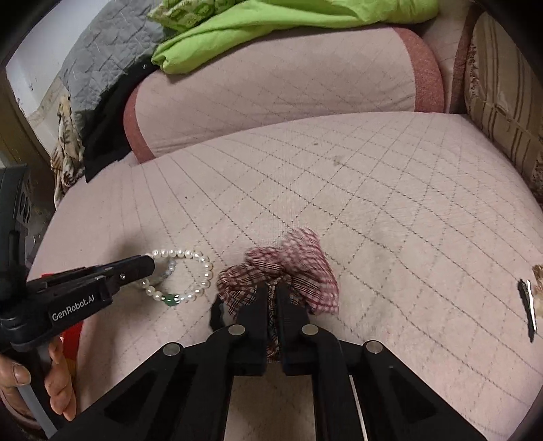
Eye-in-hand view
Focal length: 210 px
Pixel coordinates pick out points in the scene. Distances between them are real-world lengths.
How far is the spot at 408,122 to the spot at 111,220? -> 56.7 cm
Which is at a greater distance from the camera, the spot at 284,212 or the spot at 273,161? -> the spot at 273,161
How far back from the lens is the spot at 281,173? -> 24.9 cm
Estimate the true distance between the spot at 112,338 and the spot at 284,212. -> 25.1 cm
